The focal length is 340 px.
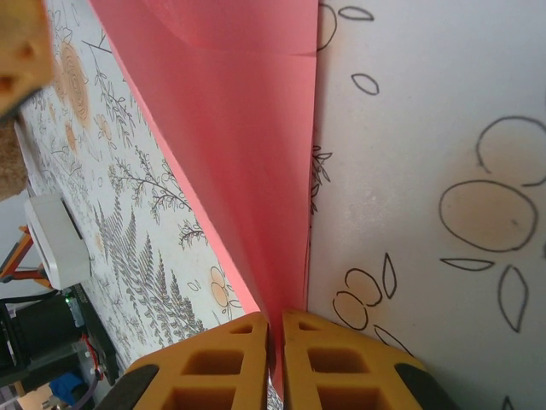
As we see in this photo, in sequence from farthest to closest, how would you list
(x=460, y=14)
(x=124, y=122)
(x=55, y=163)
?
(x=55, y=163) → (x=124, y=122) → (x=460, y=14)

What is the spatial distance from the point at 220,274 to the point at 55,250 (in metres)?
0.24

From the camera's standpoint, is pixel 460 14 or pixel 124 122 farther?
pixel 124 122

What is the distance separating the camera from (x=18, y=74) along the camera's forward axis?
7.6 centimetres

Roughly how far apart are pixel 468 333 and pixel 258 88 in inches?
2.42

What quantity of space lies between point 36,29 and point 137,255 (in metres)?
0.14

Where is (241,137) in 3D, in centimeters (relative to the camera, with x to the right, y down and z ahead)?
(-0.8, -1.6, 7.9)

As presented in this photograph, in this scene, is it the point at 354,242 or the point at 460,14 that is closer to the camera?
the point at 460,14

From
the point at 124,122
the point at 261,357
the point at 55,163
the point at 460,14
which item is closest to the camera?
the point at 460,14

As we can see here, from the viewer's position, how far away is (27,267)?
2.197 ft

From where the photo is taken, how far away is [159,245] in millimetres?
158

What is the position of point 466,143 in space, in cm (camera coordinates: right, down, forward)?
(2.8, -0.9, 4.9)

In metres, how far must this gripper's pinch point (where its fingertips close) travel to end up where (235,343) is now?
0.02

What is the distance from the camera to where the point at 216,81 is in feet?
0.26

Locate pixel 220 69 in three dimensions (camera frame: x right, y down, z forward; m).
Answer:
(-0.012, -0.031, 0.077)

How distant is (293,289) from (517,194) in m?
0.05

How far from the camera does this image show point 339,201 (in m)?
0.07

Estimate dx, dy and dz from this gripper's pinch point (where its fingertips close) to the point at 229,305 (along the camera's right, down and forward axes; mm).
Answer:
(-17, 2, 27)

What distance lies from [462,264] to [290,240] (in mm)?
37

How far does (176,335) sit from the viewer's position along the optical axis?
0.581ft

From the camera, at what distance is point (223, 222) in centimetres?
8.7

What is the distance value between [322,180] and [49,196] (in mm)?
346

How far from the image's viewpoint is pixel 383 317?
6.9 cm

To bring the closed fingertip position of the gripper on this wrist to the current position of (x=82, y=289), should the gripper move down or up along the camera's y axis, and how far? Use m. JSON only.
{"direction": "down", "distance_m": 0.069}

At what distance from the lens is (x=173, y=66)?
86 millimetres

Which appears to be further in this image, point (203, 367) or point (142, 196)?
point (142, 196)

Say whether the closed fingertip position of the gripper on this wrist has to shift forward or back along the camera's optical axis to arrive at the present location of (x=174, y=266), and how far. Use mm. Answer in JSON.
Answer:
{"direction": "forward", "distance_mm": 57}
